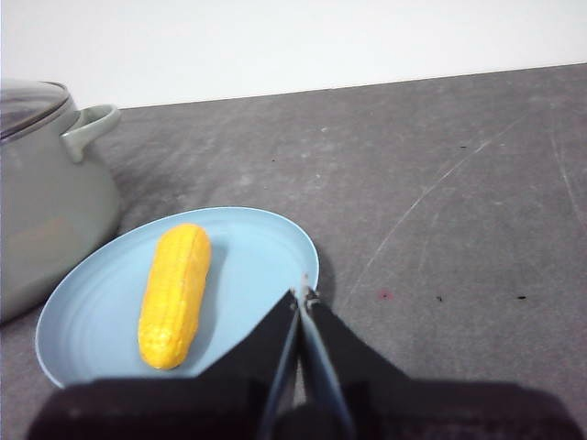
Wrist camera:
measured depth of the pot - 32.1 centimetres
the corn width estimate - 3.8 centimetres
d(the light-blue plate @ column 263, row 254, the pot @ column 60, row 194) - 16.5 centimetres
